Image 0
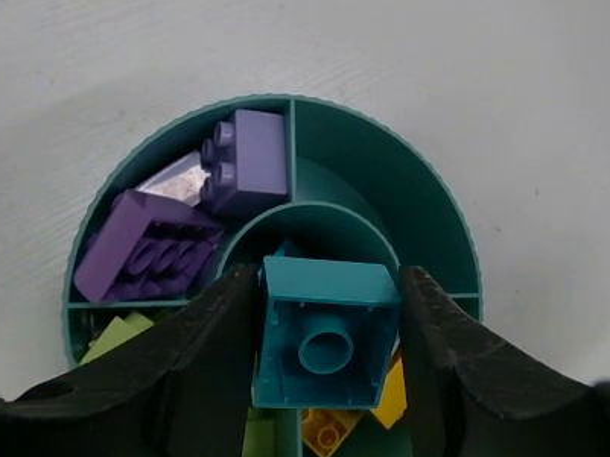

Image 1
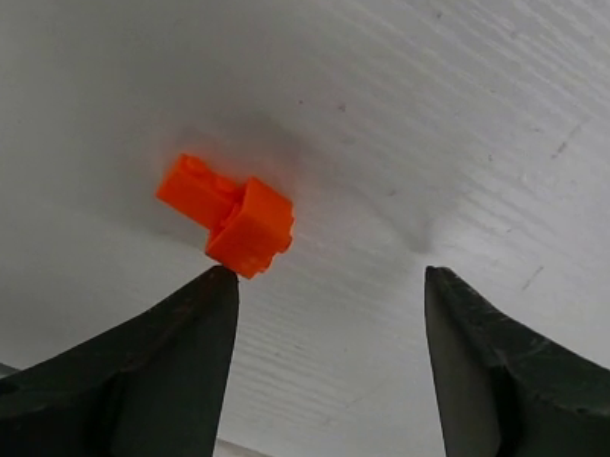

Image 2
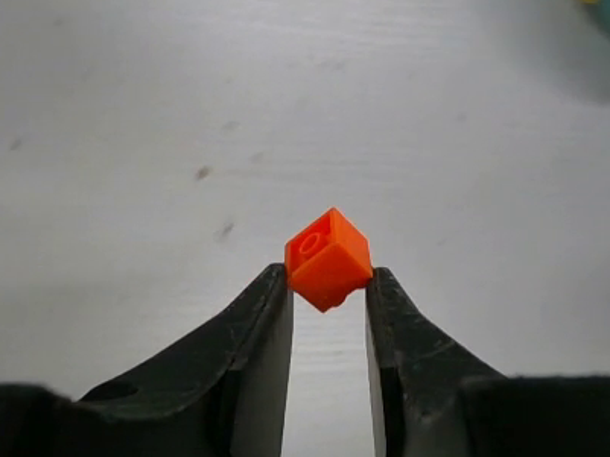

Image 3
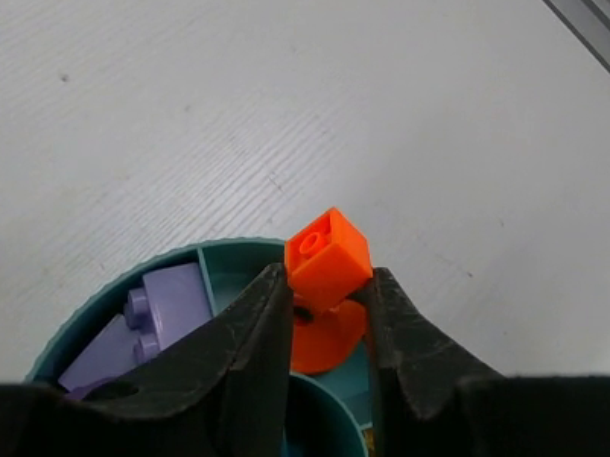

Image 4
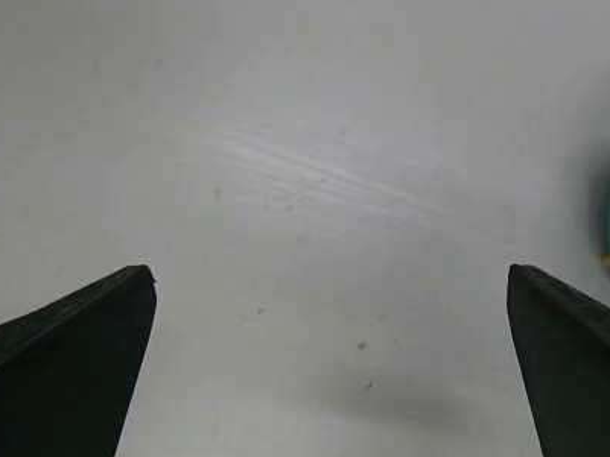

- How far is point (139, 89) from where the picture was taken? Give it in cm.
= 33.4
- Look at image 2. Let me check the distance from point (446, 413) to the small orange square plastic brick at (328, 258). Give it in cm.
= 9.1
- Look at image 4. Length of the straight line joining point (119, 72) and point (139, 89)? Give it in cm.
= 1.3
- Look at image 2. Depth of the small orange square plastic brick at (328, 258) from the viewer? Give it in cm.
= 13.2
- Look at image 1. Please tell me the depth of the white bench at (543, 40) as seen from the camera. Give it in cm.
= 12.1
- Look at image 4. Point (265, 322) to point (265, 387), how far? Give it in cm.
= 3.9
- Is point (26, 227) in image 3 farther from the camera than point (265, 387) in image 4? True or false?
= False
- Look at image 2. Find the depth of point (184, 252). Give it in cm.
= 26.0
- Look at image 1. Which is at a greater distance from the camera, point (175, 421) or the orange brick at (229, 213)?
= orange brick at (229, 213)
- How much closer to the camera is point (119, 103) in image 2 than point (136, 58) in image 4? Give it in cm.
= 9.2
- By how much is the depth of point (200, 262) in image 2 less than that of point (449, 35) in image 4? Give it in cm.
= 14.1
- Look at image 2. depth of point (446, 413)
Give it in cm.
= 4.2
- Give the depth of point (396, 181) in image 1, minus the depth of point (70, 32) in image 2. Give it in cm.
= -8.8
